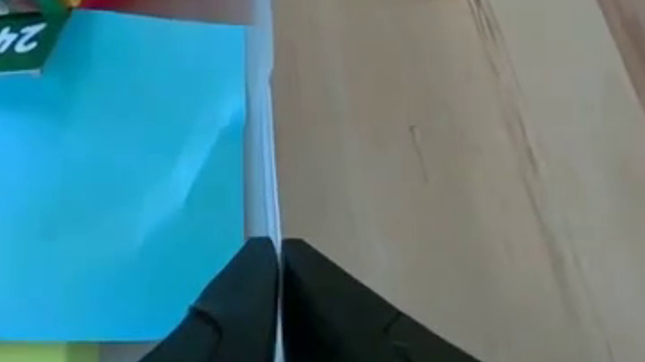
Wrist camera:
depth reading for the spot at pixel [552, 67]: 19.2 cm.
depth reading for the spot at pixel [541, 85]: 18.8 cm.
depth reading for the spot at pixel [395, 192]: 16.5 cm.
depth reading for the spot at pixel [369, 267]: 15.6 cm.
depth reading for the spot at pixel [450, 215]: 16.6 cm.
depth reading for the spot at pixel [246, 269]: 8.8 cm.
sensor-to-spot at pixel [602, 208] distance: 17.6 cm.
distance between the spot at pixel [395, 192] and the spot at pixel [369, 267]: 2.3 cm.
